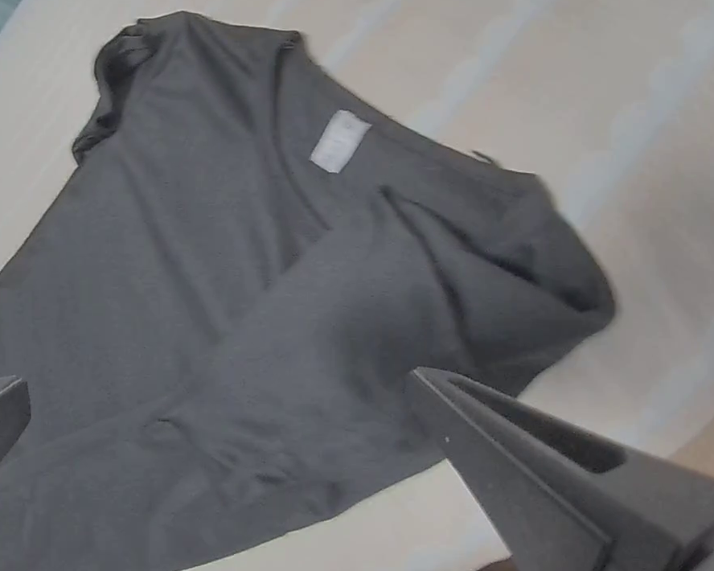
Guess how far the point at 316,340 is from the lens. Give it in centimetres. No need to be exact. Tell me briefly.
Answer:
19 cm from the camera.
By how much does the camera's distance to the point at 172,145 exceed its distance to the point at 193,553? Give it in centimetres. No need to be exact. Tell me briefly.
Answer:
About 7 cm.
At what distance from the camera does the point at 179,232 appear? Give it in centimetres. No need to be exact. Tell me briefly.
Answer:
Roughly 25 cm.
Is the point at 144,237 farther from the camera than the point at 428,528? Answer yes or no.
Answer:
Yes
